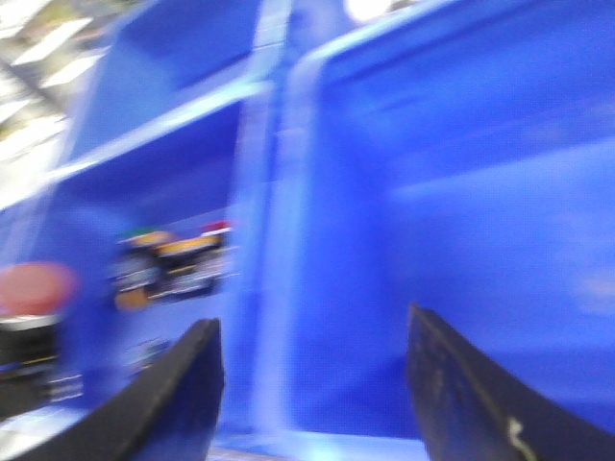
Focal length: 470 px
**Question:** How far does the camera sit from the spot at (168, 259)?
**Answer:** 0.659 m.

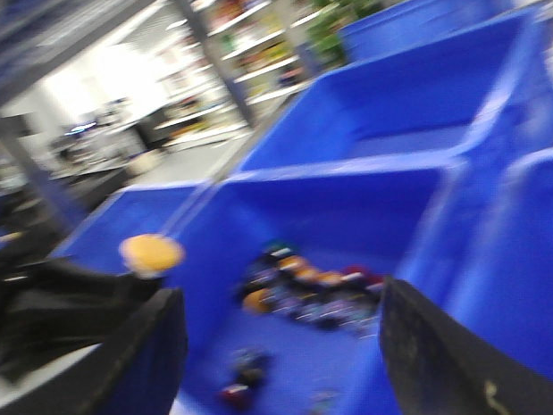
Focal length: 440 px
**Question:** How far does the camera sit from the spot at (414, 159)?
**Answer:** 0.468 m.

